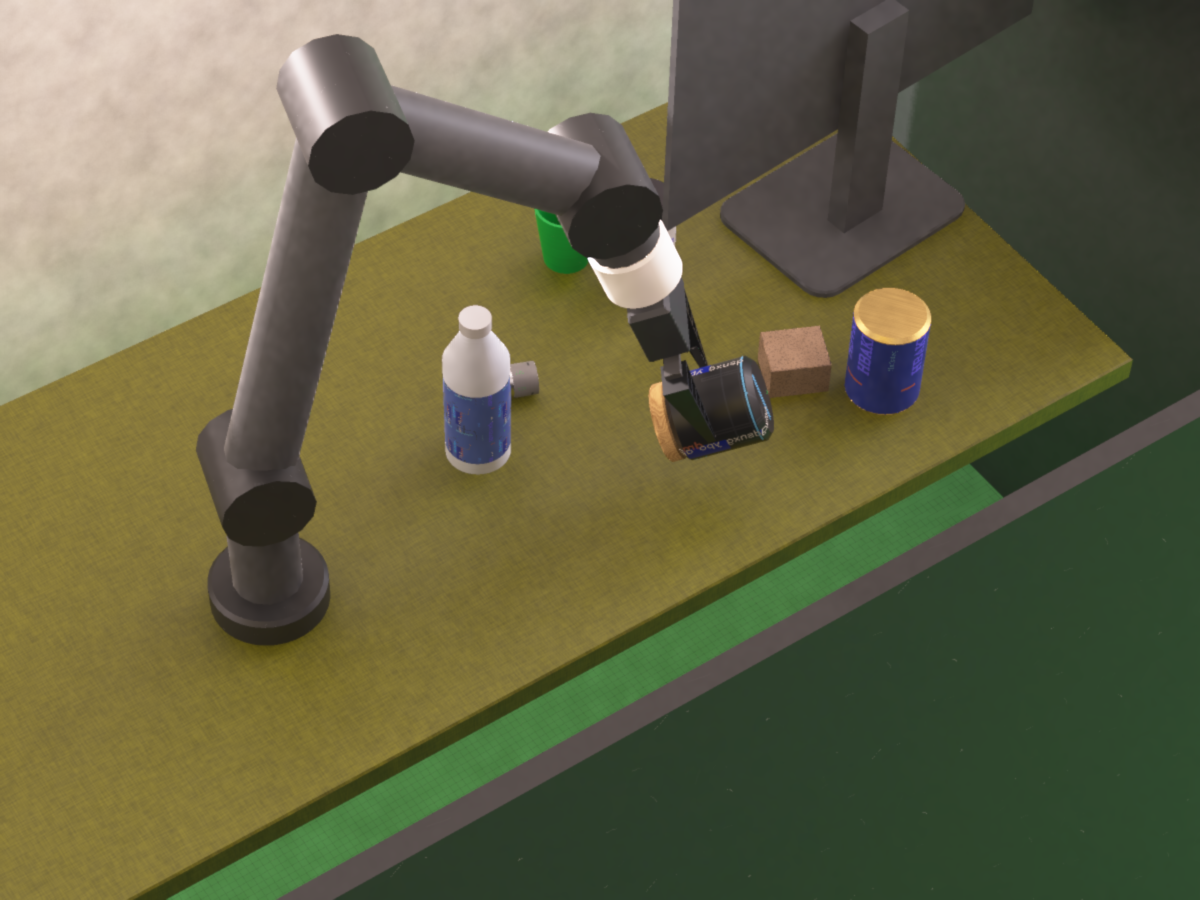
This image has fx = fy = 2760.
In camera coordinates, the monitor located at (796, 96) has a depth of 2.68 metres.
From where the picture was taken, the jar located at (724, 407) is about 2.52 metres away.
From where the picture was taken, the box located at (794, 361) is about 2.70 metres away.
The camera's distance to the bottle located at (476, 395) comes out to 2.56 metres.
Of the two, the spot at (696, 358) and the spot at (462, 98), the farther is the spot at (462, 98).
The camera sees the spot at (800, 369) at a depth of 2.69 metres.
